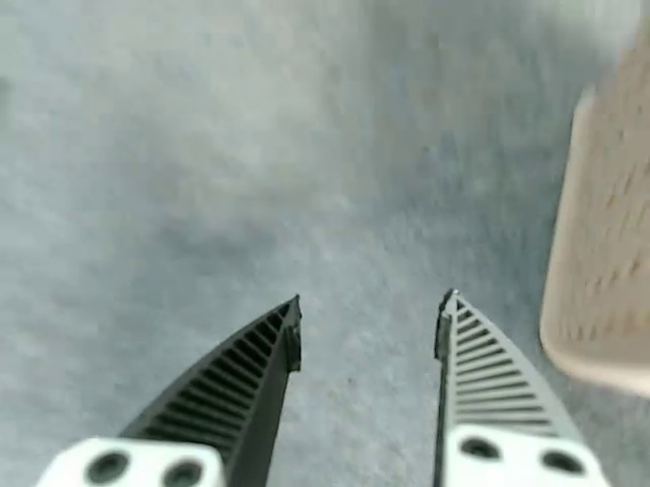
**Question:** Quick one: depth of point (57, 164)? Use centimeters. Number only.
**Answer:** 30.8

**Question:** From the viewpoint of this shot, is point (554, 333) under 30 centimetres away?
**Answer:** yes

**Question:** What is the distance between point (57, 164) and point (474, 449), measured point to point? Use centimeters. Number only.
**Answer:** 32.0

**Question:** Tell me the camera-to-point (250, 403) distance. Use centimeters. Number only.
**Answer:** 9.2

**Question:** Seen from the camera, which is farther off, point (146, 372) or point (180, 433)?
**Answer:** point (146, 372)

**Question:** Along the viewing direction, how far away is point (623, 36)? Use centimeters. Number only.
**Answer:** 24.3

